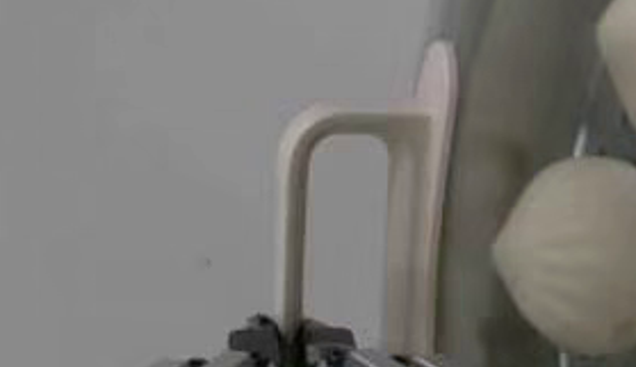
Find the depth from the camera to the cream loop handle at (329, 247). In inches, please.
20.9 inches
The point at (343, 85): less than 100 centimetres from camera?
Yep
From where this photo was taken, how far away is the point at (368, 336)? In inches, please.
21.2 inches
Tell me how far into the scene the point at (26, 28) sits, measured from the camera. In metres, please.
0.489 metres
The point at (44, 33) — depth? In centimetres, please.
49.0 centimetres
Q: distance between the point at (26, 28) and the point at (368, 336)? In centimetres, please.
31.8 centimetres
